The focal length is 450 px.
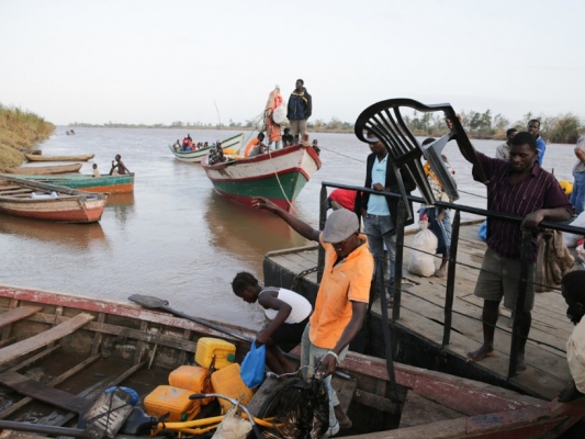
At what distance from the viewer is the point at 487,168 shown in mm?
2931

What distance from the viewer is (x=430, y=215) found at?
220 inches

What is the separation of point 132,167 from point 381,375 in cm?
2912

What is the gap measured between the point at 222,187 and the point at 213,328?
492 inches

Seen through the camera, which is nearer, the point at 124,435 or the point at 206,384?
the point at 124,435

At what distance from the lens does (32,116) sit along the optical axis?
159ft

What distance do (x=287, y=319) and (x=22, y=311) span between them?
2960 mm

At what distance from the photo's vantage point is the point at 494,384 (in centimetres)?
294

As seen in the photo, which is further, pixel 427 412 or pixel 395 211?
pixel 395 211

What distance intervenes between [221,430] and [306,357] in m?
0.80

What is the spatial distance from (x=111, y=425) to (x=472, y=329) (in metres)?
2.71

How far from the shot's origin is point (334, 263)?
2691 mm

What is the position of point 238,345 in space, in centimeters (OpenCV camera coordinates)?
(-47, 110, 398)

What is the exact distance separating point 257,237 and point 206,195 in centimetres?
760

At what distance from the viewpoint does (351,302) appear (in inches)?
97.8

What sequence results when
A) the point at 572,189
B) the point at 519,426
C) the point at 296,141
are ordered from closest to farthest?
the point at 519,426, the point at 572,189, the point at 296,141

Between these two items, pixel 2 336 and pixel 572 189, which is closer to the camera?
pixel 2 336

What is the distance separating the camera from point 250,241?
430 inches

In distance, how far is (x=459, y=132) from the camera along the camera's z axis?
2.52m

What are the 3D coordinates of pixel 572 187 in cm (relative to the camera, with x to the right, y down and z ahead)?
(499, -58, 782)

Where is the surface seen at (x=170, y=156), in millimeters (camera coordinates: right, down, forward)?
(-10485, -5456, 39826)

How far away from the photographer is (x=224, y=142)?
24.5 meters

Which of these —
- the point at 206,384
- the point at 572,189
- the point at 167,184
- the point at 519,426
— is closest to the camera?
the point at 519,426
